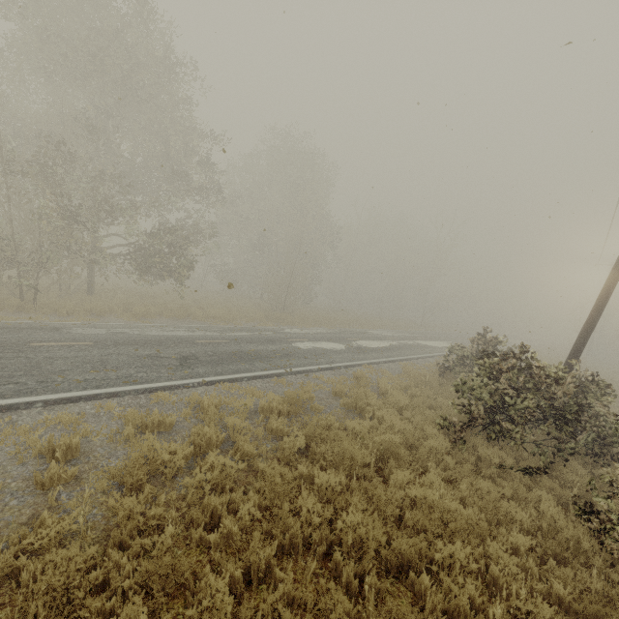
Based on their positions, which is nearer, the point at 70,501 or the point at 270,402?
the point at 70,501

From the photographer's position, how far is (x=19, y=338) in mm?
9219

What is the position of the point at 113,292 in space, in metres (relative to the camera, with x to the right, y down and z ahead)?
(-12.69, -1.10, 20.05)

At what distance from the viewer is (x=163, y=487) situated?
4.84 m

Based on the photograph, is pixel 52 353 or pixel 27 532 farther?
pixel 52 353

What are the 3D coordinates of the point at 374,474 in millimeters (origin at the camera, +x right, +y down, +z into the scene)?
(1276, 3224, 6051)

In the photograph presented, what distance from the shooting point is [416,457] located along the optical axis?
6.86 metres

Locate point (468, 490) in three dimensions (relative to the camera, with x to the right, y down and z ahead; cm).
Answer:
(295, 336, 573)

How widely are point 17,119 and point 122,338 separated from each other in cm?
1590

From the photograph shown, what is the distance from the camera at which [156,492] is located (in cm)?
472

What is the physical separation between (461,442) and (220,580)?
665 cm

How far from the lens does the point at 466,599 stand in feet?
11.8

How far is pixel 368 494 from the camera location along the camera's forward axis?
511cm

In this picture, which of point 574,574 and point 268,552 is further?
point 574,574

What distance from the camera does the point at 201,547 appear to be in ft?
13.4

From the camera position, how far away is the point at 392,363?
53.3ft

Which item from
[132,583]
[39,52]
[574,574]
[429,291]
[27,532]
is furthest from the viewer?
[429,291]

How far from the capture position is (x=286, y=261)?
25844 millimetres

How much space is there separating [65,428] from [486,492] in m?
7.87

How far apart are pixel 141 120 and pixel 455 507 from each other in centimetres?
2211

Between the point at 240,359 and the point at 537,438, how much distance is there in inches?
384

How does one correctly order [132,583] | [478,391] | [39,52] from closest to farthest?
[132,583] → [478,391] → [39,52]
